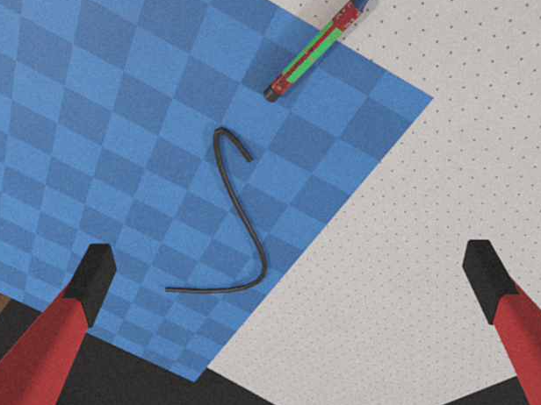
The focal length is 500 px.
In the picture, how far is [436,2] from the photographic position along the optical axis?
0.826 feet

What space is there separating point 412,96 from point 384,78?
0.065ft

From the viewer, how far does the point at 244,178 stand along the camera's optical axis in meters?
0.355

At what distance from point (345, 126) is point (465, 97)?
0.070 meters

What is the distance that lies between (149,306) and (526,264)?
13.07 inches

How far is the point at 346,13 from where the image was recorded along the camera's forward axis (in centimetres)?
25.7

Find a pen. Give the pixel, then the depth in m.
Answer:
[316,46], 0.271 m

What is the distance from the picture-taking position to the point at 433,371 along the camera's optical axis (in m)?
0.450

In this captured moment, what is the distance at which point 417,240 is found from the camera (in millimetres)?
355

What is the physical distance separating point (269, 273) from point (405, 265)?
11.0 centimetres

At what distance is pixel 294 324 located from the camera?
0.453m

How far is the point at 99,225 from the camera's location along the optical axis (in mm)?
427

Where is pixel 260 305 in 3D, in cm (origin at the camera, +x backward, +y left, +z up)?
(-44.7, 0.9, -9.2)

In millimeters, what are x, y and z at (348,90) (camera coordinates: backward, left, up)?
(-294, -46, 65)

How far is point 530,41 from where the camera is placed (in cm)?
25.3
